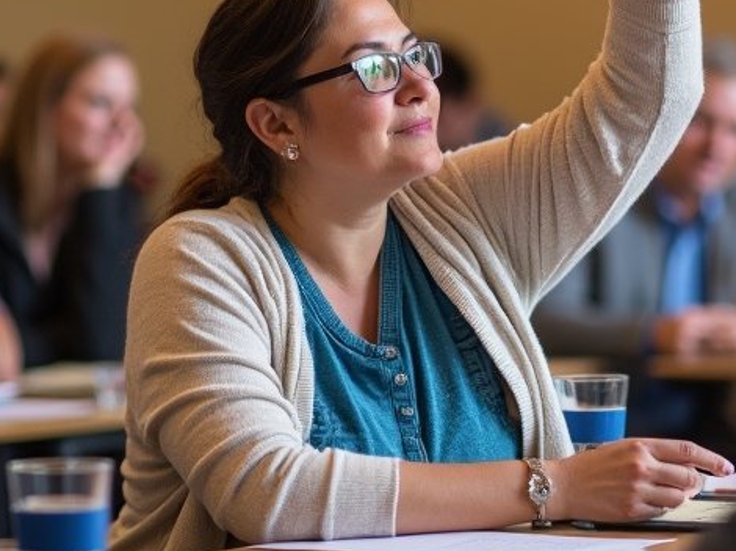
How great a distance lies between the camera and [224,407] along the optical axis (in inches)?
80.8

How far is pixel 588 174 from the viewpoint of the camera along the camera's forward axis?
232 centimetres

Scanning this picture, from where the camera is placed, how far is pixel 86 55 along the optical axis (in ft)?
16.7

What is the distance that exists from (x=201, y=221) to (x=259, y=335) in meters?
0.16

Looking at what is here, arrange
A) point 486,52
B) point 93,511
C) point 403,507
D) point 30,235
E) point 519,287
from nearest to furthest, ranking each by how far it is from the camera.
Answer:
point 93,511, point 403,507, point 519,287, point 30,235, point 486,52

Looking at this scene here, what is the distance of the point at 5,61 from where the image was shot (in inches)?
280

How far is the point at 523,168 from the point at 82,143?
9.19 ft

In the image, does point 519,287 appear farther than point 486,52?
No

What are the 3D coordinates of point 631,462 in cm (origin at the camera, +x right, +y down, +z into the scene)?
(26, 19, 200)

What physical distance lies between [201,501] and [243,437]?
12 cm

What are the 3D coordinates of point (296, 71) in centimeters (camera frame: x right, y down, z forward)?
(-8, -24, 236)

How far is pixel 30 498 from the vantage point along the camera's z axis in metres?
1.58

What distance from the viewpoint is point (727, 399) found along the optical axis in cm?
473

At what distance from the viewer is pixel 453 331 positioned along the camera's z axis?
2.30 metres

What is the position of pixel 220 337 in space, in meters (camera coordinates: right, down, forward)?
(-0.15, 0.06, 2.09)

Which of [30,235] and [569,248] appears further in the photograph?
[30,235]

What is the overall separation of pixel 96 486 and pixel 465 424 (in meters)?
0.76

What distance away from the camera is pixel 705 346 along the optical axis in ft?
15.6

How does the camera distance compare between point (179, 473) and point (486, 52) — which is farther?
point (486, 52)

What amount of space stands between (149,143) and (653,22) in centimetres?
478

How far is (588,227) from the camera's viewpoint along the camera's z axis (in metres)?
2.35

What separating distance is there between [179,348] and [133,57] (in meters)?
4.98

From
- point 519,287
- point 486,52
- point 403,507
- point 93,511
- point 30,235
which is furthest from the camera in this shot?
point 486,52
